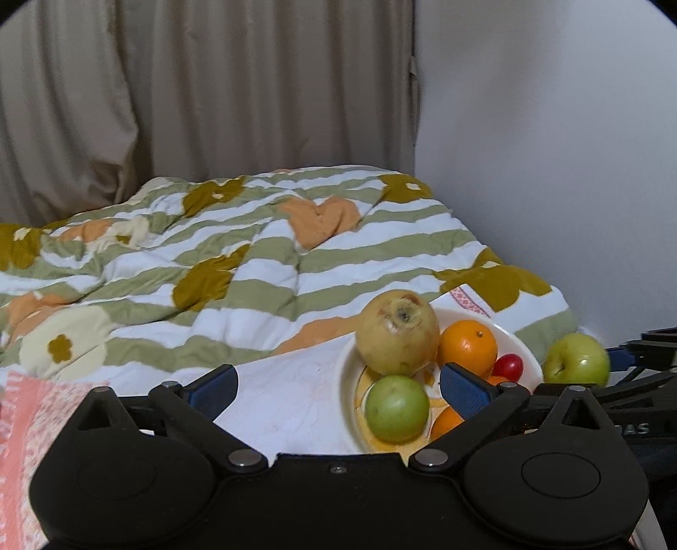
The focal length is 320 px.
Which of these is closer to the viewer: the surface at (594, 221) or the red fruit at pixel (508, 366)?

The red fruit at pixel (508, 366).

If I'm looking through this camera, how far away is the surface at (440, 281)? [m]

0.592 m.

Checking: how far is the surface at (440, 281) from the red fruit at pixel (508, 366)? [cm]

34.8 cm.

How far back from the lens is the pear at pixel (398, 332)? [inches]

9.2 in.

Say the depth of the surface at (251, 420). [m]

0.256 m.

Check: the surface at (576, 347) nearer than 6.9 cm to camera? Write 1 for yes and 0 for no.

0

